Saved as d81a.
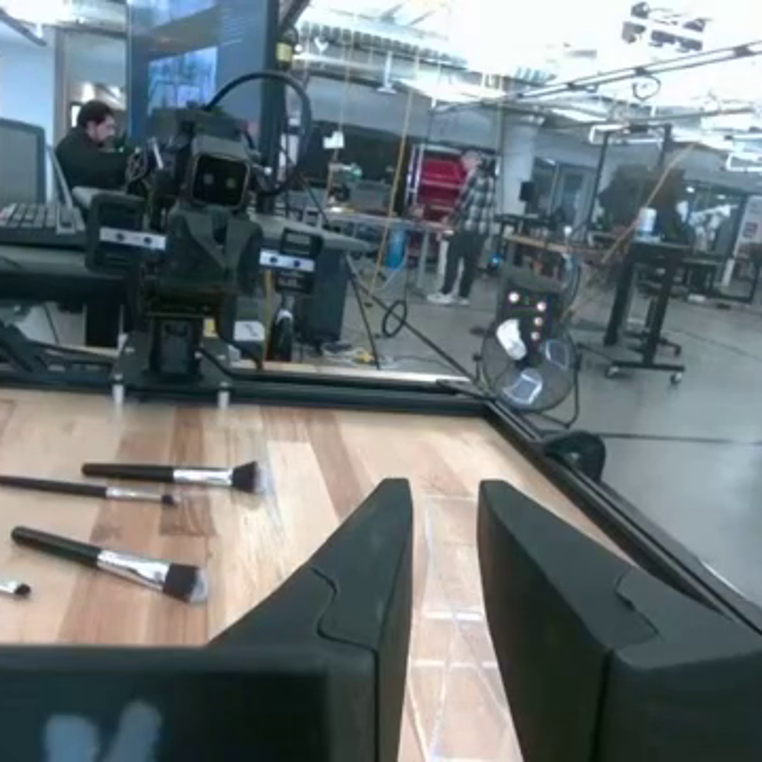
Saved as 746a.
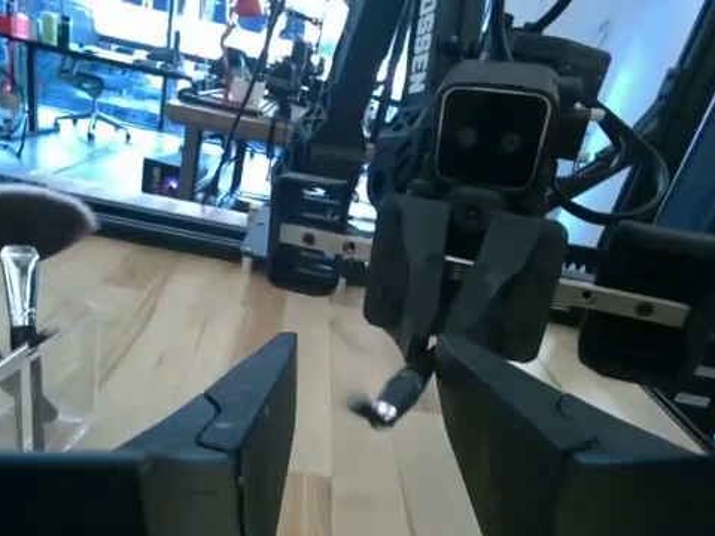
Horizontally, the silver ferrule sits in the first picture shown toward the left.
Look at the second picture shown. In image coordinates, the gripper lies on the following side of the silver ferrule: right.
